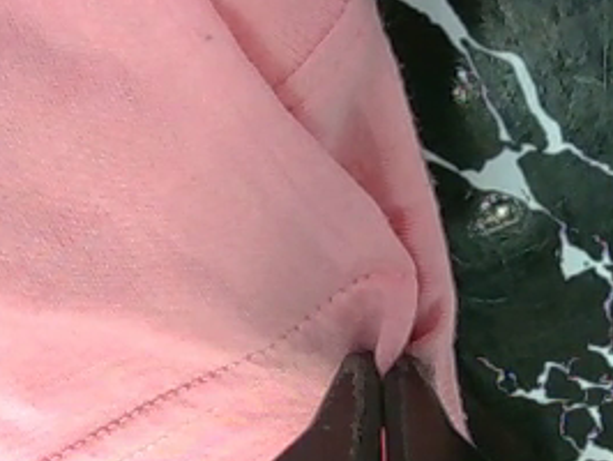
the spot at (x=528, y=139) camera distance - 13 cm
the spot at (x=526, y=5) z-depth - 12 cm
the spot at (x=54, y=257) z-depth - 13 cm
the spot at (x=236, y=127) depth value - 12 cm
